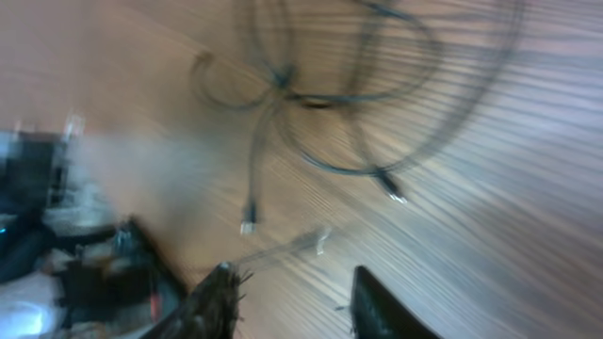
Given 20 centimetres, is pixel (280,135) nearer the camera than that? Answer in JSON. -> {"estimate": false}
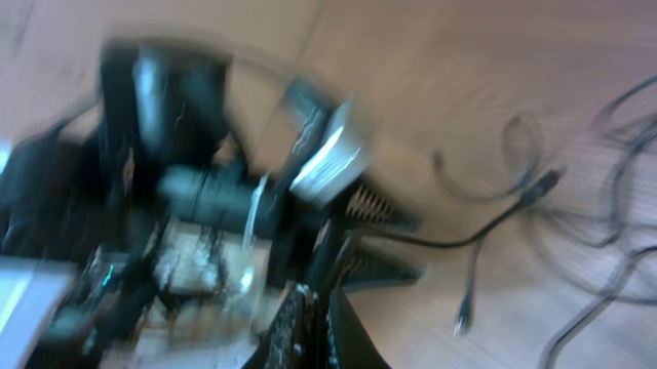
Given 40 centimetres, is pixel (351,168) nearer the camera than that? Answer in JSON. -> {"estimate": true}
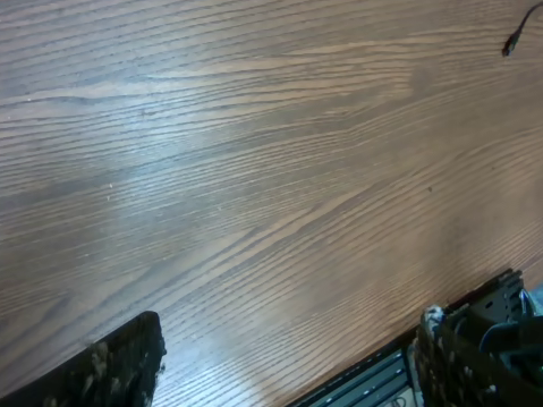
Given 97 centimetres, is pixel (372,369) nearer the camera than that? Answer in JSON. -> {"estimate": true}
